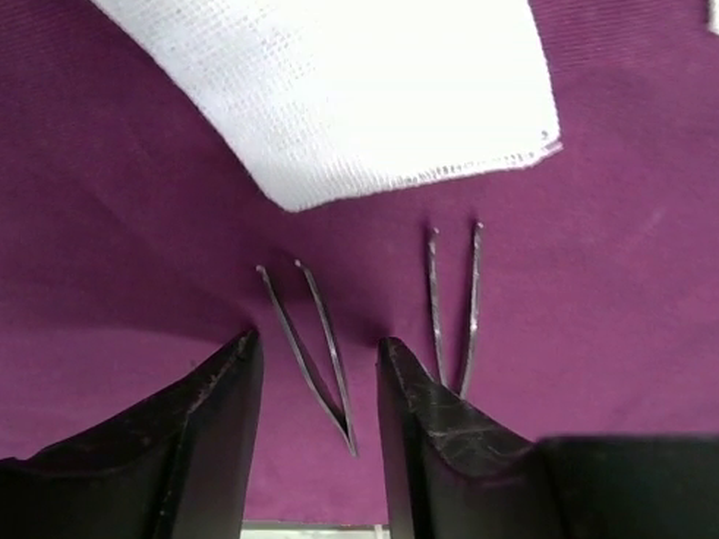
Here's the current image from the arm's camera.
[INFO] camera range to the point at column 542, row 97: 90 mm
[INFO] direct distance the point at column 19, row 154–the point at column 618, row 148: 112 mm
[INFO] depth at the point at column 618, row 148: 113 mm
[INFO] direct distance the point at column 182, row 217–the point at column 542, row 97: 71 mm
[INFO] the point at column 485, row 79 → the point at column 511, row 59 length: 5 mm
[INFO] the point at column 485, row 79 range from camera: 89 mm
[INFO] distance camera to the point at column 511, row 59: 87 mm
